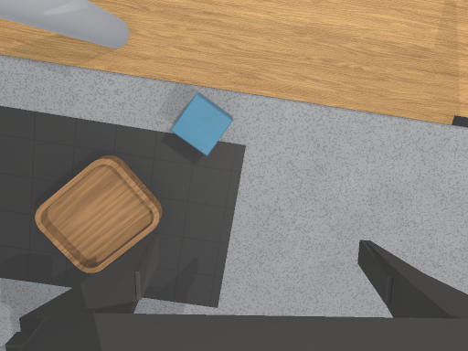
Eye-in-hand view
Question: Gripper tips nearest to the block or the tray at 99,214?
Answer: the block

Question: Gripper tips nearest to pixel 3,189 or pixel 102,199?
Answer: pixel 102,199

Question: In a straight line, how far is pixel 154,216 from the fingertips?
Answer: about 266 millimetres

